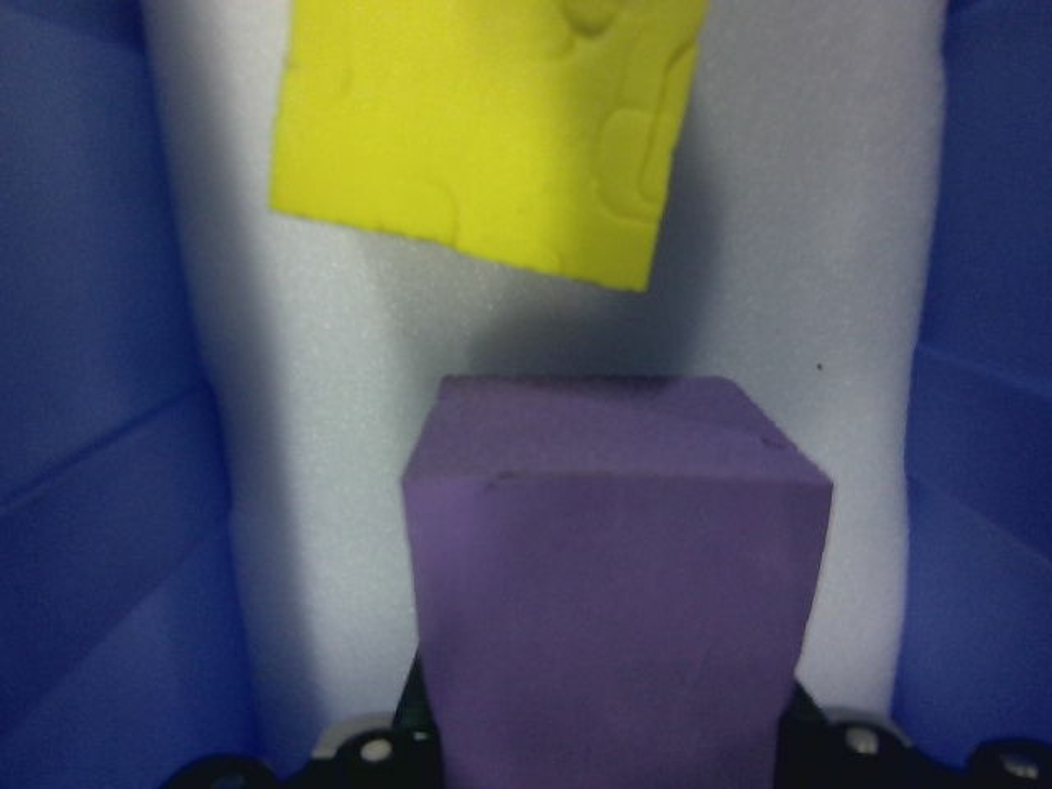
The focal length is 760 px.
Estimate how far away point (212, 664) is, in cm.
18.0
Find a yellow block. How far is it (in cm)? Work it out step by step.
Pixel: (485, 124)
Edge pixels: (284, 72), (675, 147)
Apparent span = sqrt((675 - 284)^2 + (147 - 72)^2) = 398 px
Real span: about 6.0 cm
Depth = focal length * real span / apparent span = 760 * 6.0 / 398 = 11.5 cm
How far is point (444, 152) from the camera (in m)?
0.117
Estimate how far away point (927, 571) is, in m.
0.190
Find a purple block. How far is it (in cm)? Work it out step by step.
Pixel: (617, 576)
Edge pixels: (415, 583), (816, 583)
Apparent span = 816 - 415 = 401 px
Real span: about 5.6 cm
Depth = focal length * real span / apparent span = 760 * 5.6 / 401 = 10.6 cm
